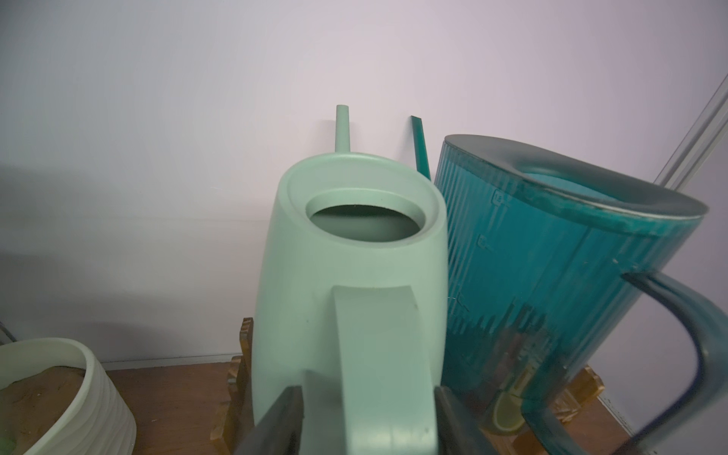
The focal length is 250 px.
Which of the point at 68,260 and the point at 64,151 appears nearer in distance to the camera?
the point at 64,151

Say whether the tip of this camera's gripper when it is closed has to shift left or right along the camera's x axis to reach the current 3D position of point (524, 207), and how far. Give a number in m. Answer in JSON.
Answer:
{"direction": "right", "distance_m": 0.086}

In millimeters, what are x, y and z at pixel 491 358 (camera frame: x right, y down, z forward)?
(87, 72, 175)

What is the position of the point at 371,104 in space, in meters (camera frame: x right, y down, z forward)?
(0.010, -0.165, 0.321)

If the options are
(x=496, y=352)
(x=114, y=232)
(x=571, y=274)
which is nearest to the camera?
(x=571, y=274)

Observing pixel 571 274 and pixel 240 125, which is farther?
pixel 240 125

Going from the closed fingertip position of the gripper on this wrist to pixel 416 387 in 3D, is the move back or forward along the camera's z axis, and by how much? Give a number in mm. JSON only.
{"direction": "back", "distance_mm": 23}

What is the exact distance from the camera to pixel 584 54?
0.338 metres

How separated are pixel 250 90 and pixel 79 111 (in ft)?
0.605

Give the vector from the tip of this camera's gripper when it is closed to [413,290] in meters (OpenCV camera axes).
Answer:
(0.019, -0.034, 0.004)

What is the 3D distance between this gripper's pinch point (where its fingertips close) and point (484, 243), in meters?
0.117

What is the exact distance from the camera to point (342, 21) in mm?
275

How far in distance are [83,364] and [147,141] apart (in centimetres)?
28.5

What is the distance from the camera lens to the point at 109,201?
0.335 meters

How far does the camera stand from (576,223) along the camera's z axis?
120mm

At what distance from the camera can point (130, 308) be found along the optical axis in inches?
16.65

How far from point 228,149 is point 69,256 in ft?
0.935

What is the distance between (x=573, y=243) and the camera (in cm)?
12.4

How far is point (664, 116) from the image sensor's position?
41.1cm

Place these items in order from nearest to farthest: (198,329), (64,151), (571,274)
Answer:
(571,274)
(64,151)
(198,329)

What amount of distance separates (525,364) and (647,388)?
624mm

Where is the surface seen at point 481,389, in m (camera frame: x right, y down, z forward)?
(0.086, 0.098, 0.186)

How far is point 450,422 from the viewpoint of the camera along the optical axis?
0.074 meters

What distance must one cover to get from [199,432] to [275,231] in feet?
1.577

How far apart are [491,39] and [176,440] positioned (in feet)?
2.274

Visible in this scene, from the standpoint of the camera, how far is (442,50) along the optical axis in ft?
0.998

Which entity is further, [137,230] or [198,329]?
[198,329]
